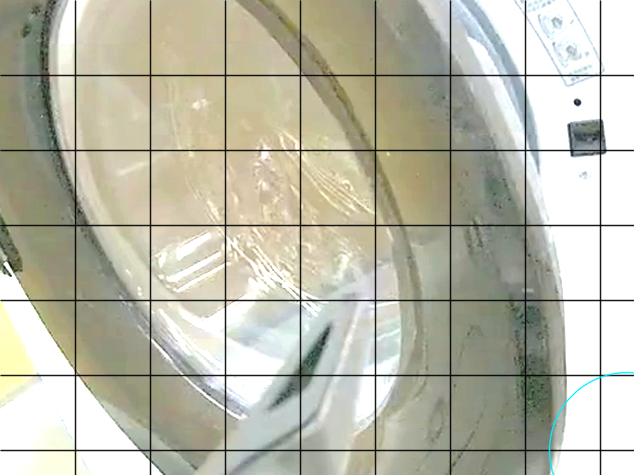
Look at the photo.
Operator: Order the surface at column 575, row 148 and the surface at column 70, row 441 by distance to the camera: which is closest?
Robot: surface at column 575, row 148
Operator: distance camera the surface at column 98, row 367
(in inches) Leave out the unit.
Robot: 23.0
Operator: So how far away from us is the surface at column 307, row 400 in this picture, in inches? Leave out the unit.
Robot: 3.6
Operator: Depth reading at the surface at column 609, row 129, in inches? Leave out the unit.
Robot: 15.4
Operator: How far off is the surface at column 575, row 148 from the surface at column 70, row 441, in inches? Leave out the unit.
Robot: 42.9
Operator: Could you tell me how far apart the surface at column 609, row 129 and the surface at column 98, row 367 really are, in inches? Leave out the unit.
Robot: 16.6
